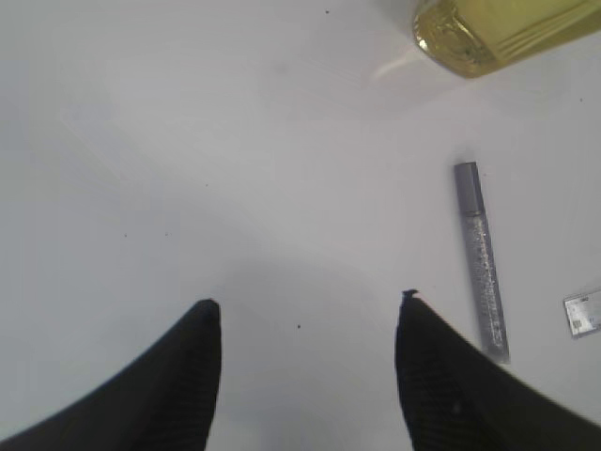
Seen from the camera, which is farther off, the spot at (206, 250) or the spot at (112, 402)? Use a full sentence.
Of the two, the spot at (206, 250) and the spot at (112, 402), the farther is the spot at (206, 250).
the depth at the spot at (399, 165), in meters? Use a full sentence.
The spot at (399, 165) has a depth from the camera of 0.287 m.
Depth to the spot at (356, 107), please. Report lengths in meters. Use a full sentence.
The spot at (356, 107) appears at a camera distance of 0.280 m.
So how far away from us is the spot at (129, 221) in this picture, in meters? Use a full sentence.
The distance between the lens and the spot at (129, 221) is 0.256 m.
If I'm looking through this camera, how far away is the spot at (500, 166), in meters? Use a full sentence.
In camera coordinates, the spot at (500, 166) has a depth of 0.300 m.
